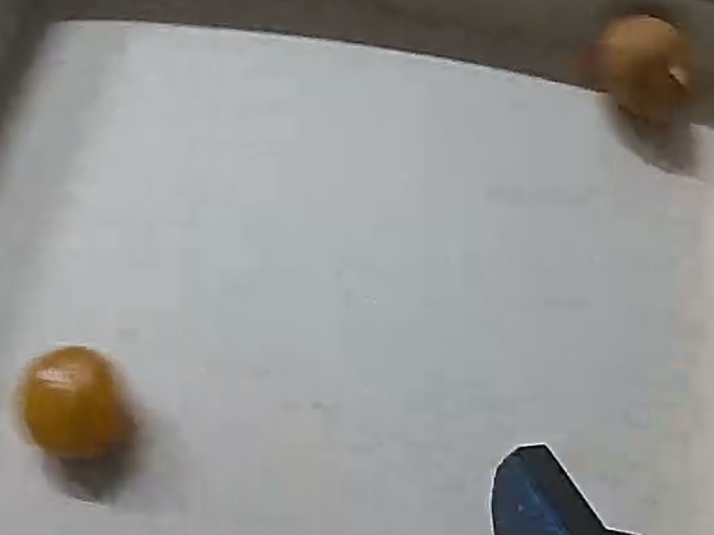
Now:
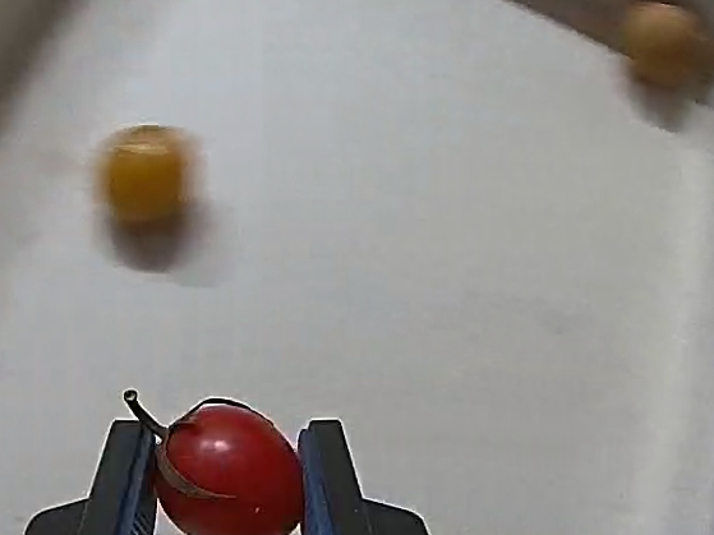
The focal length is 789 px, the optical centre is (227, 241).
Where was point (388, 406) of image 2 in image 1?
out of view
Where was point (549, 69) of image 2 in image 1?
[538, 141]
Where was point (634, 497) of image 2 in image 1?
out of view
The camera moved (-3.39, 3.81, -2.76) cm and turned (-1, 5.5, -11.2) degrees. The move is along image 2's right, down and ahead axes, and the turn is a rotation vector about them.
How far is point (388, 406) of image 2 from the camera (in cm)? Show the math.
Match in image 1: out of view, so can't triangulate
Estimated depth ≈ 17.9 cm
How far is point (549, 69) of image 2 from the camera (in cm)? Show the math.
Match in image 1: (538, 141)
Lens distortion: too large to triangulate
Estimated depth ≈ 22.4 cm
